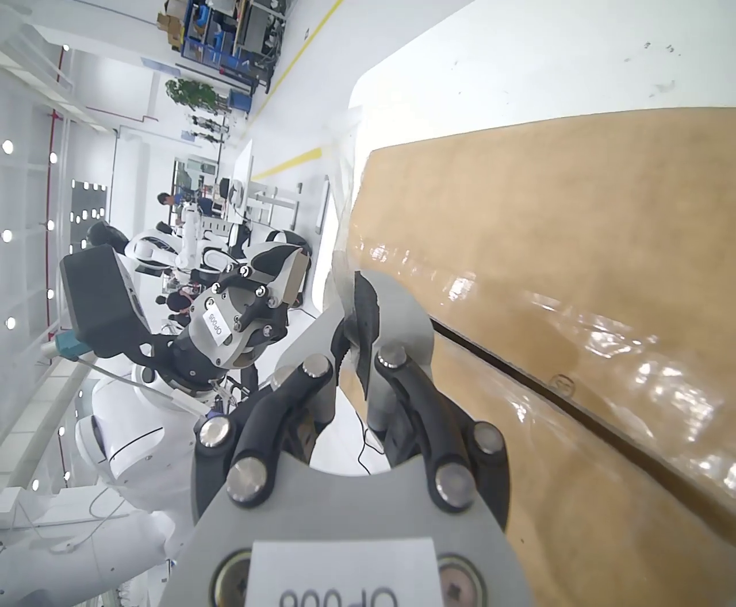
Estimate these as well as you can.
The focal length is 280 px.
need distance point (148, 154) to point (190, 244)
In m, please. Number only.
5.984
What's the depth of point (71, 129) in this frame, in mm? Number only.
5215
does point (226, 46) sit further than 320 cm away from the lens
yes
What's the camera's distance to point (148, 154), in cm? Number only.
582.0
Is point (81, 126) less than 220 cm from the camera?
no
